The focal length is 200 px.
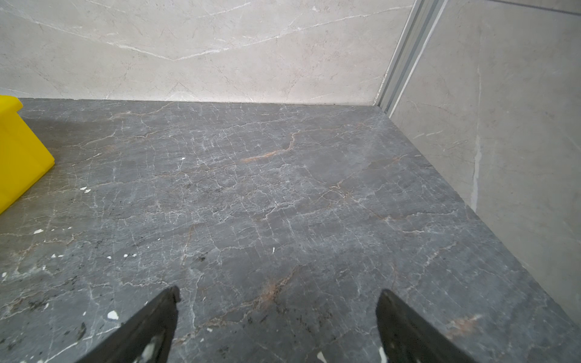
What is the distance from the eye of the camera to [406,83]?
0.412m

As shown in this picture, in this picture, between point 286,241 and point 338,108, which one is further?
point 338,108

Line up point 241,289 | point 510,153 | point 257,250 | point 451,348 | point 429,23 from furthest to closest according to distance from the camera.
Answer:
1. point 429,23
2. point 510,153
3. point 257,250
4. point 241,289
5. point 451,348

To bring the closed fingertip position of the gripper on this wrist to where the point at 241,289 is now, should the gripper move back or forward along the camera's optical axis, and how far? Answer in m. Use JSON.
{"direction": "forward", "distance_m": 0.080}

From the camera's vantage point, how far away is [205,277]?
0.179 metres

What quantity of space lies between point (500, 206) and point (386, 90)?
11.05 inches

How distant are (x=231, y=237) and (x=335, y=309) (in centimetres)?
11.2

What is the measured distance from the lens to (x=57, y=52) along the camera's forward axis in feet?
1.128

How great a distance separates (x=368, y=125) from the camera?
0.379 m

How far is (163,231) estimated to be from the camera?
0.205 metres

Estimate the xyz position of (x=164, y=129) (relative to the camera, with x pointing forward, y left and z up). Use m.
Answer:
(0.323, 0.183, 0.075)

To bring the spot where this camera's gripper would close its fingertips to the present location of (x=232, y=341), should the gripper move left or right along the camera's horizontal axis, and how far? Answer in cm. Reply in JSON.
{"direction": "left", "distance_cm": 3.4}

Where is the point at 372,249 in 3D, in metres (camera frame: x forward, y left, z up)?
(0.209, -0.096, -0.066)

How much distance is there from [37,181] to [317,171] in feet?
1.102

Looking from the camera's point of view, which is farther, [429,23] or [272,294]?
[429,23]

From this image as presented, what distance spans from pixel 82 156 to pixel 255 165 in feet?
0.750

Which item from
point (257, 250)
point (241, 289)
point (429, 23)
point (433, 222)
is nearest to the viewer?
point (241, 289)

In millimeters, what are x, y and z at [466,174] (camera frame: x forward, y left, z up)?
(308, -283, 9)

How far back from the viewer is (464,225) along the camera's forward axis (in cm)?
23.7

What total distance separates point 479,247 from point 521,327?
69 mm

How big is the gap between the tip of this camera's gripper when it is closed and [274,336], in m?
0.085

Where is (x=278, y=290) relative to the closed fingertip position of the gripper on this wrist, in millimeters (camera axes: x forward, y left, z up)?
(82, 0, -39)

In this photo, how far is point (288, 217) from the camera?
22.7 centimetres

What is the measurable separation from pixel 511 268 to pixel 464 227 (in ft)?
0.160

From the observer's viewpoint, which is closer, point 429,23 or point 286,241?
point 286,241

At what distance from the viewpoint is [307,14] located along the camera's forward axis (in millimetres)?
360

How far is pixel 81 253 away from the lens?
0.185 meters
